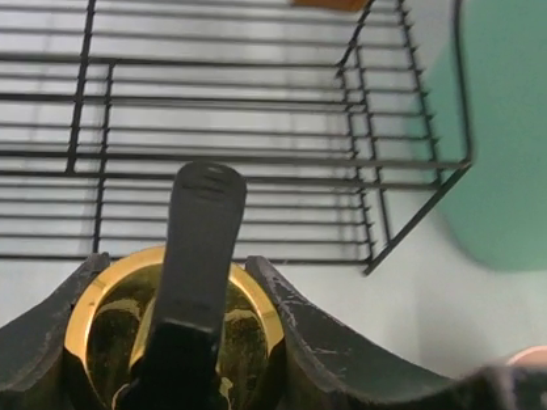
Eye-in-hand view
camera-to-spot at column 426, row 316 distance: 17.7 inches.
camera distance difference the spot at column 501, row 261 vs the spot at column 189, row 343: 14.6 inches.
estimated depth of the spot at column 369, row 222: 18.6 inches.
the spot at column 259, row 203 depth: 18.4 inches.
